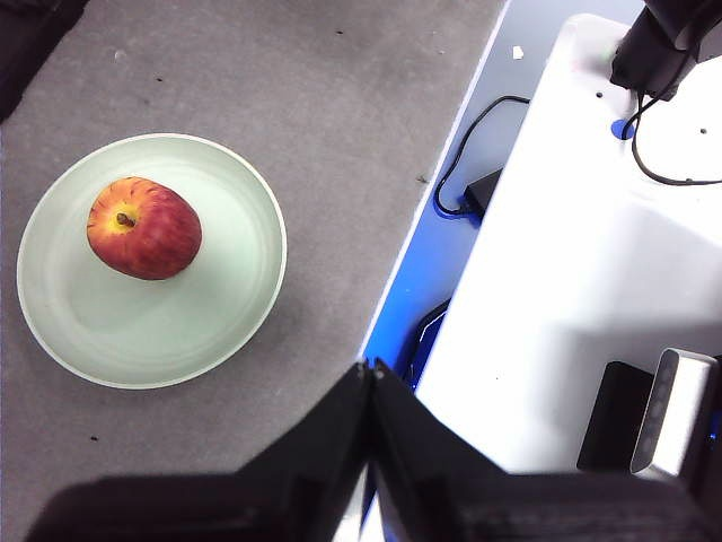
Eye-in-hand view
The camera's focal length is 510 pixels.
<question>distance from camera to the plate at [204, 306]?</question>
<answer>39.8 cm</answer>
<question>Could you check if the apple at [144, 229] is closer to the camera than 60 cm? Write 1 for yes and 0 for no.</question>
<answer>1</answer>
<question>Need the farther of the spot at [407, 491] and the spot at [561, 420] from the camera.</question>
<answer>the spot at [561, 420]</answer>
